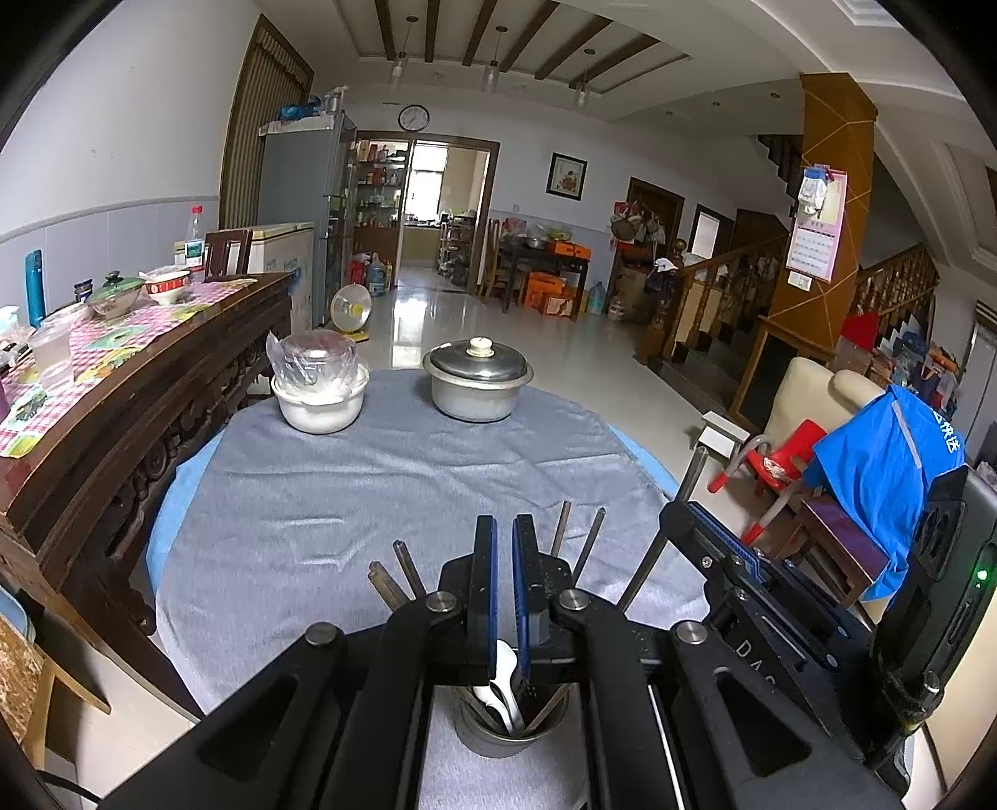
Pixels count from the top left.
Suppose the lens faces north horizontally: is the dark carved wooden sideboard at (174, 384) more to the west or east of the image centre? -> West
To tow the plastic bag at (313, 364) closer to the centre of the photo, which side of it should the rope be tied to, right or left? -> Right
